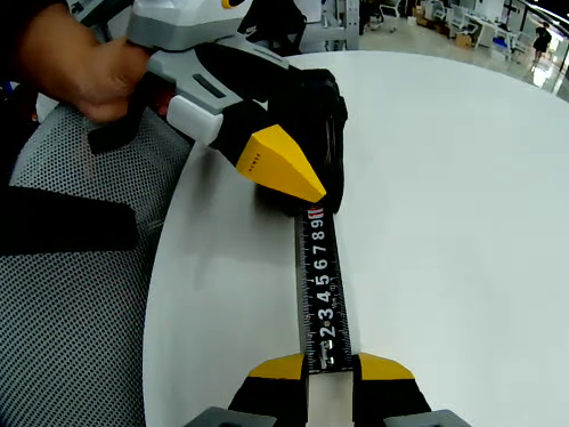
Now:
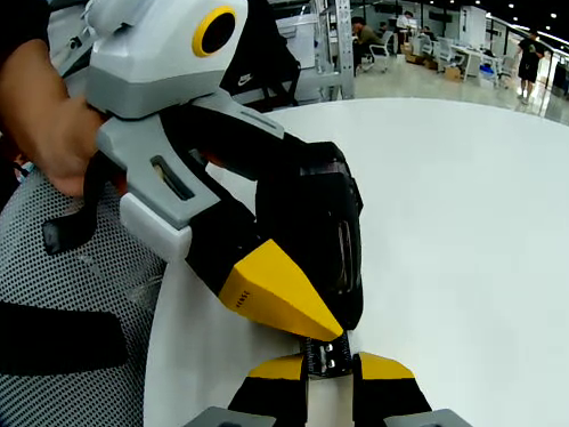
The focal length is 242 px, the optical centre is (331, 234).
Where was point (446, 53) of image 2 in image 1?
[459, 20]
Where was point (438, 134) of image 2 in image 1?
[430, 84]
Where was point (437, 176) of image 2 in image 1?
[422, 114]
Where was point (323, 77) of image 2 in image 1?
[328, 31]
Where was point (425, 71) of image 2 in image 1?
[436, 35]
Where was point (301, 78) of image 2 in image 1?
[307, 31]
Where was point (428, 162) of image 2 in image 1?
[416, 104]
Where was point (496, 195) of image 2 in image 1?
[475, 135]
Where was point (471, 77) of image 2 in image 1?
[483, 46]
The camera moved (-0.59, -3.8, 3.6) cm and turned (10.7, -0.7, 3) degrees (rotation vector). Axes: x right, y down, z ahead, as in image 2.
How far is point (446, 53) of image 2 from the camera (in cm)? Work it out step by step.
Same point in image 1: (459, 20)
Lens distortion: too large to triangulate
Estimated depth ≈ 293.2 cm
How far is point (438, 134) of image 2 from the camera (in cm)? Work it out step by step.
Same point in image 1: (430, 84)
Lens distortion: too large to triangulate
Estimated depth ≈ 29.8 cm
